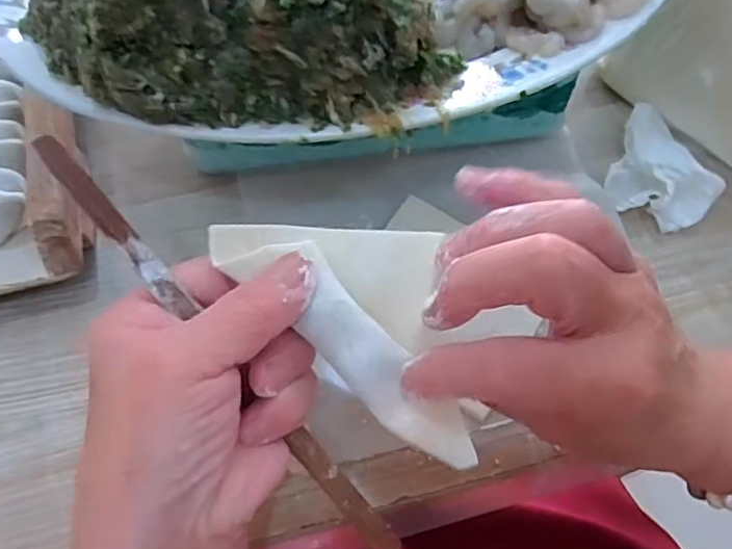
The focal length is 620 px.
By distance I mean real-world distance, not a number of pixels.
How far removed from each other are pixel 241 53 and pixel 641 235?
241 millimetres

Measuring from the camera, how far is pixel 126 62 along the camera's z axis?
0.810 ft

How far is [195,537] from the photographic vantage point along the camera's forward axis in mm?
198

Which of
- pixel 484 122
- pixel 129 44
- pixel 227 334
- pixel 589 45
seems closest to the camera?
pixel 227 334

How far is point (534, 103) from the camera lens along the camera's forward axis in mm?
353

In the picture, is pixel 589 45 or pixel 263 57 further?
pixel 589 45

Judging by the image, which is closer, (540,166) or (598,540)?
(540,166)

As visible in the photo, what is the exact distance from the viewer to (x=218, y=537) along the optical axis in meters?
0.205

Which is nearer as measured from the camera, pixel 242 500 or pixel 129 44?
pixel 242 500

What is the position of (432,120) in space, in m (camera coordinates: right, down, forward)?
(0.028, -0.065, 0.261)

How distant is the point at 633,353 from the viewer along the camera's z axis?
184 mm

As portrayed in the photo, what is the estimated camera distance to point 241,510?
209 millimetres

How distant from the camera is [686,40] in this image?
1.038 ft

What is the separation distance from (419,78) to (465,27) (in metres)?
0.053

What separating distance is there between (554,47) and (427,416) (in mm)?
176

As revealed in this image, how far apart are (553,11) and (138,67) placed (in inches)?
7.04

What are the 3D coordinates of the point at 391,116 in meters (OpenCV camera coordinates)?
(0.011, -0.065, 0.261)

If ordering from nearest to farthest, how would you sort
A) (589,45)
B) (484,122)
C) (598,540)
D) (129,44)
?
(129,44) → (589,45) → (484,122) → (598,540)

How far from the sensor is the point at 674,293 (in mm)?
340

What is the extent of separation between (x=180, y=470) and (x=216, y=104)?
0.480 ft

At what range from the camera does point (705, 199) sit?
340 millimetres

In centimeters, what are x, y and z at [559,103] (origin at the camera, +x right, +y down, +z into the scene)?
(11.2, -9.8, 35.5)

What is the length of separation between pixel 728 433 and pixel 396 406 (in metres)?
0.123
